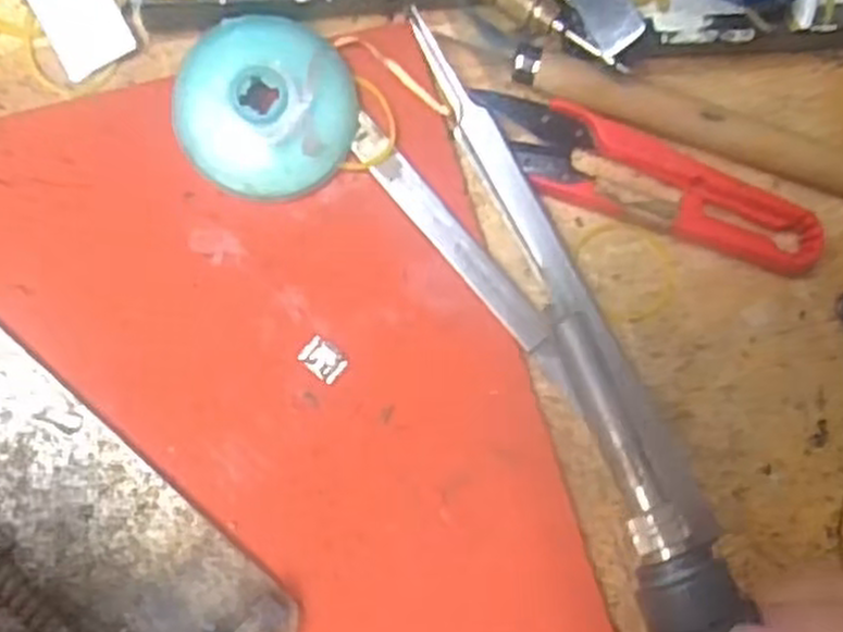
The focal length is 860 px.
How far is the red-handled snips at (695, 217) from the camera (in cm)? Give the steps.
Endpoints: (472, 96), (824, 228)
Real size ≈ 10.1 cm
Apparent size = √((824 − 472)² + (228 − 96)²) = 376 px
Distance from the camera = focal length × real size / apparent size = 860 × 10.1 / 376 = 23.1 cm
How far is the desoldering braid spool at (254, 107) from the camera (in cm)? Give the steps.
Endpoints: (171, 107), (359, 107)
Real size ≈ 4.6 cm
Apparent size = 359 − 171 = 188 px
Distance from the camera = focal length × real size / apparent size = 860 × 4.6 / 188 = 21.0 cm
